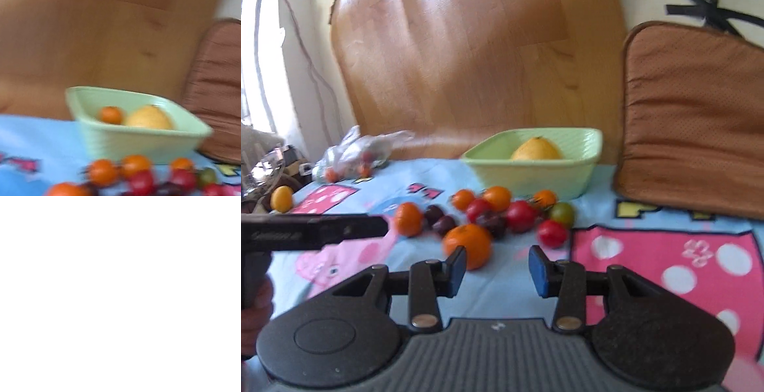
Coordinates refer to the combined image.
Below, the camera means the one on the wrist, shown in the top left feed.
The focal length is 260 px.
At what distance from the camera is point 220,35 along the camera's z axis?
17.40 inches

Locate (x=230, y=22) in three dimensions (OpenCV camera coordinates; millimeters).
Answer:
(196, -147, 441)

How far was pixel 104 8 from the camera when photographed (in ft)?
1.291

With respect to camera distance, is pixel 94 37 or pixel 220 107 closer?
pixel 94 37

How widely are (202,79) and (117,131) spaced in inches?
10.04

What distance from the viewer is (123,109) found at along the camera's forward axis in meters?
0.436

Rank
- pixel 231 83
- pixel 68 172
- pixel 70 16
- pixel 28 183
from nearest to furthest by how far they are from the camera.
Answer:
pixel 28 183 < pixel 68 172 < pixel 70 16 < pixel 231 83

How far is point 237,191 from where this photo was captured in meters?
0.283

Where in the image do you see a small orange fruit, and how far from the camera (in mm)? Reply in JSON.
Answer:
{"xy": [110, 114], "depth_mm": 387}

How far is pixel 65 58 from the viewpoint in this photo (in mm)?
419

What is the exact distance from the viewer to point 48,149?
0.987 ft

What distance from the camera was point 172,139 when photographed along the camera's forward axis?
0.293 metres

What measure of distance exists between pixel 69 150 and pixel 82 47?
18.1 centimetres

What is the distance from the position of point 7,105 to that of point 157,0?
0.949 feet

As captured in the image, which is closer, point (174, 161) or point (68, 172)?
point (68, 172)

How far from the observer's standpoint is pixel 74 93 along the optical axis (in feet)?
1.298

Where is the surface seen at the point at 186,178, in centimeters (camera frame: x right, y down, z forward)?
(6.7, 8.0, 25.1)

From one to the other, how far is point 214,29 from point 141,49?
0.452 feet
